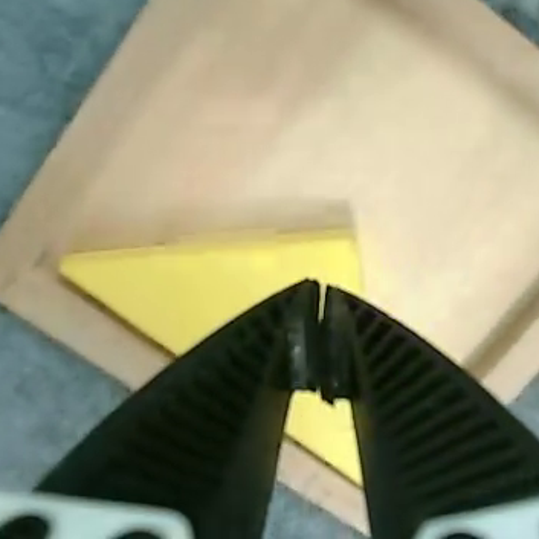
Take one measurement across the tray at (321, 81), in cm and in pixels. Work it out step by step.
True size ≈ 12.0 cm
Opposite edges: (117, 56), (537, 371)
Apparent size = √((537 - 117)² + (371 - 56)²) = 525 px
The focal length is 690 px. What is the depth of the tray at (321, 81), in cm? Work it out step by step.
Depth = focal length · true size / apparent size = 690 · 12.0 / 525 = 15.8 cm
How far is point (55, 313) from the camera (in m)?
0.162
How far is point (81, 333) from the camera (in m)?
0.163
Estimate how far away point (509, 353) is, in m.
0.165
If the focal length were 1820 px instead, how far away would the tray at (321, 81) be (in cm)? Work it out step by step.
Depth = focal length · true size / apparent size = 1820 · 12.0 / 525 = 41.6 cm
